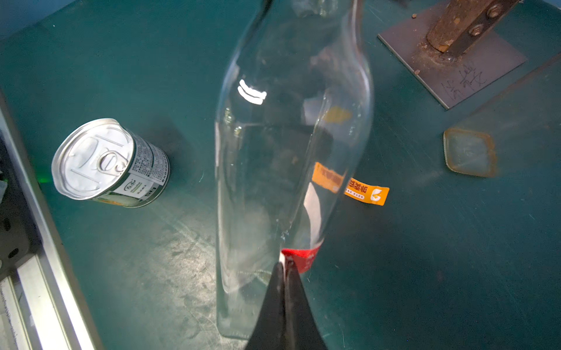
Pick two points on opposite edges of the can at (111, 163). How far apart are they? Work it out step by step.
True size ≈ 7.7 cm
Edge pixels: (105, 202), (118, 122)
Apparent size = √((118 - 105)² + (202 - 122)²) = 81 px
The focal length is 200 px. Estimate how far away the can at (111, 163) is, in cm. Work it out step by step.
Distance from the camera = focal length × true size / apparent size = 200 × 7.7 / 81 = 19.0 cm
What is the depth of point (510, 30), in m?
0.30
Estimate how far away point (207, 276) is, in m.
0.21
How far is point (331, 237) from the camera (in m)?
0.22
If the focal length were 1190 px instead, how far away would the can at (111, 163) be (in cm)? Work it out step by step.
Distance from the camera = focal length × true size / apparent size = 1190 × 7.7 / 81 = 113.1 cm
